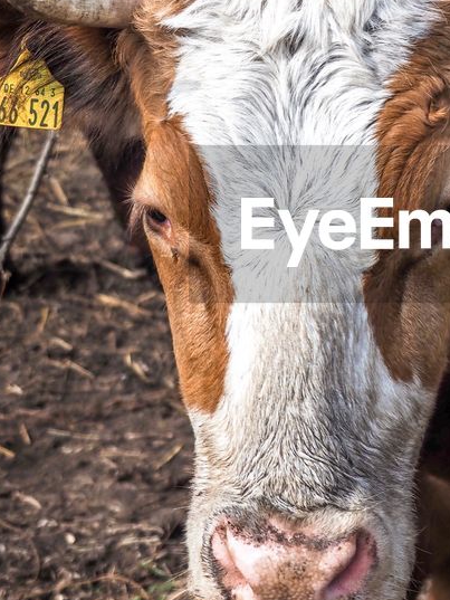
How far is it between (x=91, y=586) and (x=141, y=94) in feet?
6.05

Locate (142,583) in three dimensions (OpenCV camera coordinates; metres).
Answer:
(-0.21, 0.72, 3.70)

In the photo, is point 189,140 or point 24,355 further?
point 24,355

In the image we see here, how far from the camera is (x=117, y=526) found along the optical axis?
389 cm

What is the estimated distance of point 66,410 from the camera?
14.4 feet

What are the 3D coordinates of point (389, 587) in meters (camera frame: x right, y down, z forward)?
(0.23, 0.40, 2.01)

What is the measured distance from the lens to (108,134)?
2447mm

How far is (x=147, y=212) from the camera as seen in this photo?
2.14 m

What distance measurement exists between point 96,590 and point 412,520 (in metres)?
1.75

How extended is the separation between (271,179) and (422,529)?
834 millimetres

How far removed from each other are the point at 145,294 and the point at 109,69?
265 centimetres

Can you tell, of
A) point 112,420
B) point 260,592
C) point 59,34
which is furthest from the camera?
point 112,420

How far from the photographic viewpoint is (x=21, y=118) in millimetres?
2486

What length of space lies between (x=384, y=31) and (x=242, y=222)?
347 millimetres

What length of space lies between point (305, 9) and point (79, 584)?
212 centimetres

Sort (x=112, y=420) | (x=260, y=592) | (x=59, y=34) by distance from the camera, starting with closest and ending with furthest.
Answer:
1. (x=260, y=592)
2. (x=59, y=34)
3. (x=112, y=420)

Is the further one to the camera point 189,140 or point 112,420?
point 112,420

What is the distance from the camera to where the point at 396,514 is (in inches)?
80.2

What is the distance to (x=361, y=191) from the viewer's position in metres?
1.91

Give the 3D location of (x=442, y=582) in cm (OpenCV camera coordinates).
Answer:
(43, 56, 282)

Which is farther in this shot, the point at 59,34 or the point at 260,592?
the point at 59,34

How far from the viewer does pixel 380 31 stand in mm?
2002

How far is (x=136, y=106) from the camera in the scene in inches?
92.3
